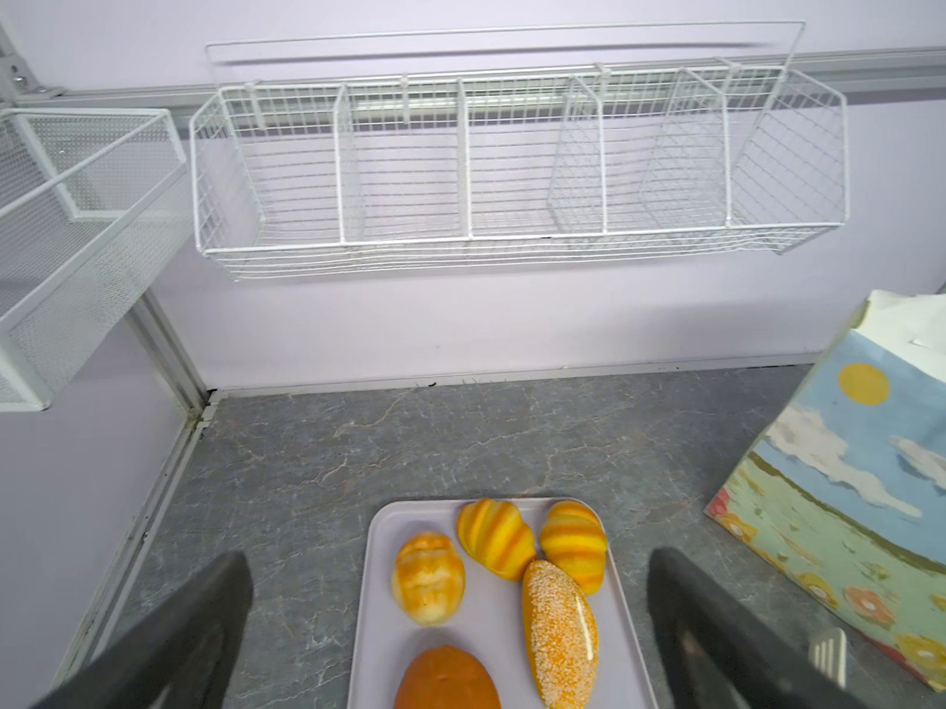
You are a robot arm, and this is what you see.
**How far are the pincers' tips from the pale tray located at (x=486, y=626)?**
37.5cm.

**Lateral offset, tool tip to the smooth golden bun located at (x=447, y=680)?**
0.8cm right.

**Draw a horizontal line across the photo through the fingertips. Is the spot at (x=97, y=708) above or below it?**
Below.

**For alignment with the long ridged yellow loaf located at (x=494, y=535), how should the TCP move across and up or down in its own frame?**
6.0cm right; 26.5cm down.

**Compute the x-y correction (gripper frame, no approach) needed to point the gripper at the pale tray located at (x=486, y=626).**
4.9cm right; 32.5cm down.

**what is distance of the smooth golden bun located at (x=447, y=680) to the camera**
34.0cm.

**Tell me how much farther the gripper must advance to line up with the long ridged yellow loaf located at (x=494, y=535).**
23.1cm.

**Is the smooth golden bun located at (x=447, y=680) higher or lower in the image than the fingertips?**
Lower.

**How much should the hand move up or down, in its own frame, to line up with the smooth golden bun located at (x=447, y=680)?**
30.1cm down.

